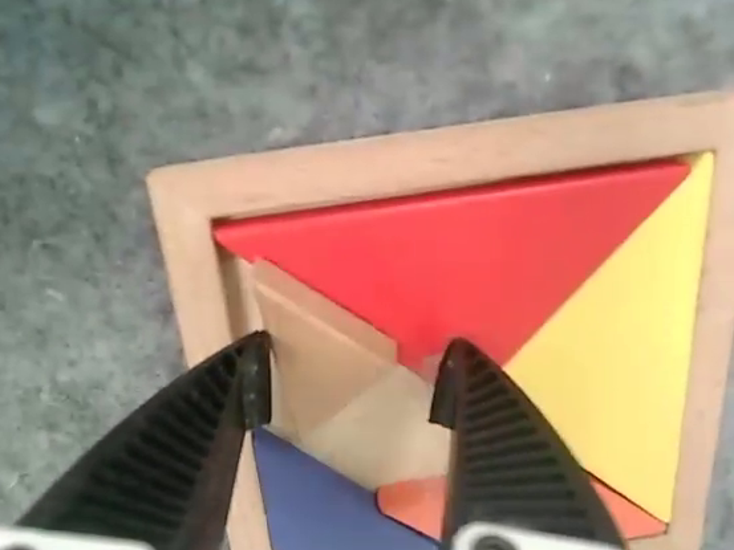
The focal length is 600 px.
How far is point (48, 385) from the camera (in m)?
0.14
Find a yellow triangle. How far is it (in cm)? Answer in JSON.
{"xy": [605, 366], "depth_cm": 13.9}
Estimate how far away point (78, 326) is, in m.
0.14
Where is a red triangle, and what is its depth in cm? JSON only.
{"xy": [478, 263], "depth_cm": 12.8}
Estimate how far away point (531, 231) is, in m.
0.13
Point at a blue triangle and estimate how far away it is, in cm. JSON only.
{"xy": [328, 528], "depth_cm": 15.4}
